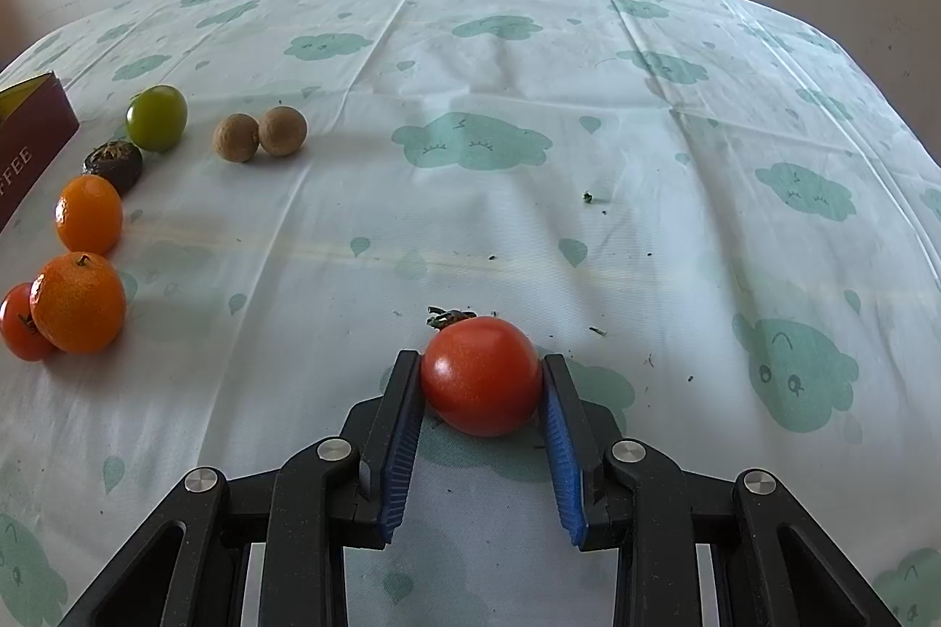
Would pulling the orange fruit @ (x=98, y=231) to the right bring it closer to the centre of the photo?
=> yes
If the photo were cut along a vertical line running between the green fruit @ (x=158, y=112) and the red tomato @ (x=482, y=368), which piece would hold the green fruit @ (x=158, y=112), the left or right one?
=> left
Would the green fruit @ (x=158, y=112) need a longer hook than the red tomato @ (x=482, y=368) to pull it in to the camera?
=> yes
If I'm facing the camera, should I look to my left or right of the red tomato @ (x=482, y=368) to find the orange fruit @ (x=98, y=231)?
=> right
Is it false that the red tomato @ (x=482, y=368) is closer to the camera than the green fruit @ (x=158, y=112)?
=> no
